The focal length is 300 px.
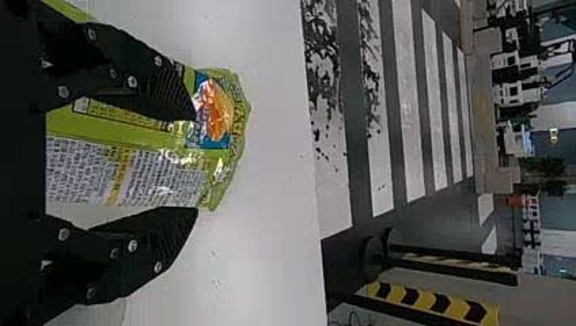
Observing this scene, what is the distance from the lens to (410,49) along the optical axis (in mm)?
3189

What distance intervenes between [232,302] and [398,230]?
256.1 centimetres

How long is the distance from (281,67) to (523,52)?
1005.0 cm

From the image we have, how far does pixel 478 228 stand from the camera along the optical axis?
549.3cm

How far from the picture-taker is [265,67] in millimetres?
437

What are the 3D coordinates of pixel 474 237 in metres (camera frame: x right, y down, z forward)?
(3.215, 1.330, 5.169)

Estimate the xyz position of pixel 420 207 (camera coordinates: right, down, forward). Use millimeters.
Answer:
(1365, 485, 3142)

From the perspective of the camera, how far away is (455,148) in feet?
14.70

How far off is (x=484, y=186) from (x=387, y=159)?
4.08m

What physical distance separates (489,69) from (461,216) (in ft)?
13.45

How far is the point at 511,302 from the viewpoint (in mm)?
1817

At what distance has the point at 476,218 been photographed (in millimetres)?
5401

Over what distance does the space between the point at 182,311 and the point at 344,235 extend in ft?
5.74

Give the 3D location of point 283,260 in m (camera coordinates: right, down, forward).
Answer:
(-0.014, 0.147, 0.439)

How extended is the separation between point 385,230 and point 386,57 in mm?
1532

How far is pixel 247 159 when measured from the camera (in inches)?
15.78

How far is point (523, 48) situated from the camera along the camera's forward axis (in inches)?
309.18

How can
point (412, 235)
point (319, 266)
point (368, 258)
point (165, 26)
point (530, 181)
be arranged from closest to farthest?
point (165, 26) < point (319, 266) < point (368, 258) < point (412, 235) < point (530, 181)

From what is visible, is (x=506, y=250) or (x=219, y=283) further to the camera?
(x=506, y=250)

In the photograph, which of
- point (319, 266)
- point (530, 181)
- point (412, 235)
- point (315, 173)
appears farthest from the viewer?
point (530, 181)

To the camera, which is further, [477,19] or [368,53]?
[477,19]

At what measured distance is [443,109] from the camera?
4.06 meters

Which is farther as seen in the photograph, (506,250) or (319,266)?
(506,250)
